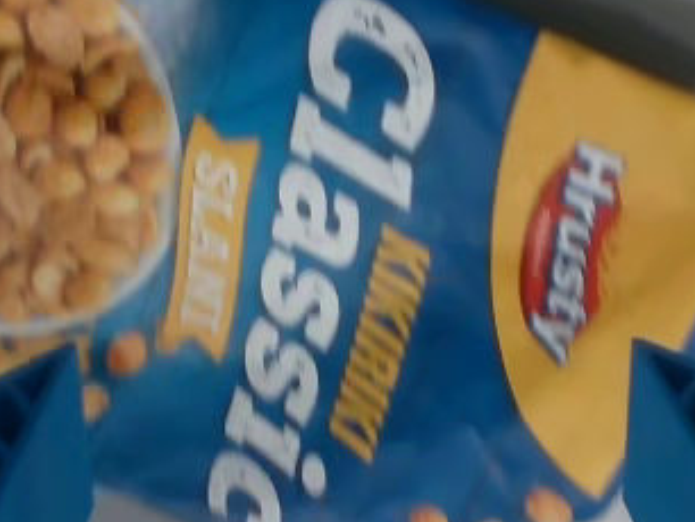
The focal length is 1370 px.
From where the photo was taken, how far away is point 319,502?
31.9 cm

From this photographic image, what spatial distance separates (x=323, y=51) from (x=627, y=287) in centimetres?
8.2

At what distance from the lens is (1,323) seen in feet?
1.059

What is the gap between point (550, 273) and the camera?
298 mm

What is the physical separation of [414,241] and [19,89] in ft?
0.301

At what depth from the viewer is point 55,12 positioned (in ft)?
0.976

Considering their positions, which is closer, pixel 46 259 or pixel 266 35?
pixel 266 35

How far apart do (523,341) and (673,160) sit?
50 mm

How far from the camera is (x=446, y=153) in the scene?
296 millimetres

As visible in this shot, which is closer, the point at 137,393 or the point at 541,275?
the point at 541,275

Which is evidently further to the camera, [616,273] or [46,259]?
[46,259]

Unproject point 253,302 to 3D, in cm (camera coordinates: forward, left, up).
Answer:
(31.5, 2.2, -1.0)

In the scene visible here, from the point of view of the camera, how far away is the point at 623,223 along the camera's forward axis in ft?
0.959

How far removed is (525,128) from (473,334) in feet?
0.154

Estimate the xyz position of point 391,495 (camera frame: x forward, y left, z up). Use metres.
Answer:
(0.314, -0.010, -0.054)

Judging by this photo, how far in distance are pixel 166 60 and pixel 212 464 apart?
0.311ft

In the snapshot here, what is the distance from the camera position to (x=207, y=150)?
0.989 feet

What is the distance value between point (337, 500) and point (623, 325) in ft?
0.256

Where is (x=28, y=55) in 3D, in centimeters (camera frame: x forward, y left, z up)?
(30.1, 6.8, 4.4)

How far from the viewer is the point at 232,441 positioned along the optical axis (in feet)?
1.056

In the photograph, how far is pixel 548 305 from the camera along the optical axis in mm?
299
